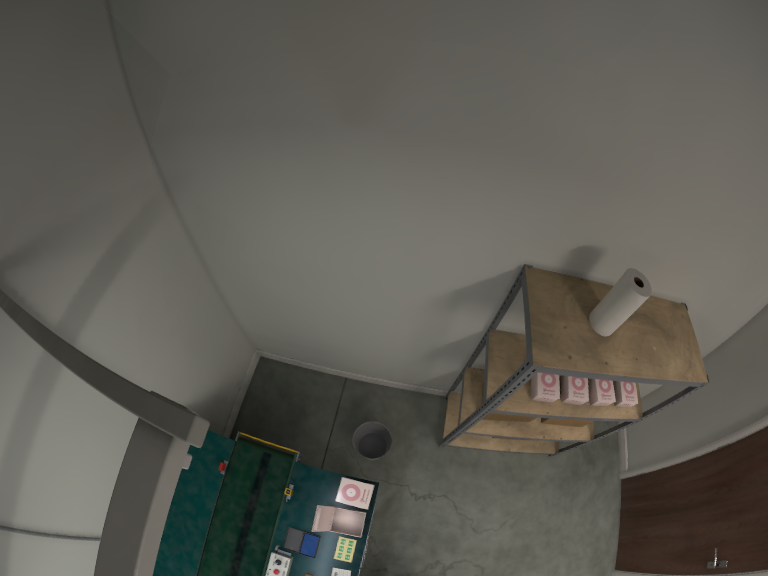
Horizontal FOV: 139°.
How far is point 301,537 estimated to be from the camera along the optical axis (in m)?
1.016

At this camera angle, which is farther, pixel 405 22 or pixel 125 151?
pixel 125 151

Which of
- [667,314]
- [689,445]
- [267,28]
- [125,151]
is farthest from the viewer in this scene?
[689,445]

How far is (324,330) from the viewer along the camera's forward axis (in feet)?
5.805

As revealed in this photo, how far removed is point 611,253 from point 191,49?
152.5 centimetres

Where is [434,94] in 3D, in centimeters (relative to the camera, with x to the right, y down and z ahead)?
(12.6, -48.1, 67.8)

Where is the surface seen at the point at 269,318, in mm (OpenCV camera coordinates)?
(-688, 183, 1806)

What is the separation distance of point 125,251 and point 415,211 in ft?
3.655

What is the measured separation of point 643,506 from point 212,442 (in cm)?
281.8

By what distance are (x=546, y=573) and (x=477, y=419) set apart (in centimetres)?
155.2

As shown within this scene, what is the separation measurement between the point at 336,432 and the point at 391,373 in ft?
1.884

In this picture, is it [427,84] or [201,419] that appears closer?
[201,419]

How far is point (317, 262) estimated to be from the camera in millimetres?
1296

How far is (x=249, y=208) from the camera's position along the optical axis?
1116mm

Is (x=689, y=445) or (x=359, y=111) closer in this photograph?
(x=359, y=111)

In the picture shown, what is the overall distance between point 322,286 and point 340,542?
1156mm

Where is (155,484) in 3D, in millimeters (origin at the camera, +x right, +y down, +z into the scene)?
(-227, 195, 212)

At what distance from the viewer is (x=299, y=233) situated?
1.177 m

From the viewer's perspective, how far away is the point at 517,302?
124.0 centimetres

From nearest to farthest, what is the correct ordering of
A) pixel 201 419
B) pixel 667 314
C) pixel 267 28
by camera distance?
pixel 201 419, pixel 267 28, pixel 667 314

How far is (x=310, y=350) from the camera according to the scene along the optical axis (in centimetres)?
204.7

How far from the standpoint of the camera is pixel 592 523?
152.3 cm

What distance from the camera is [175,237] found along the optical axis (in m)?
1.227
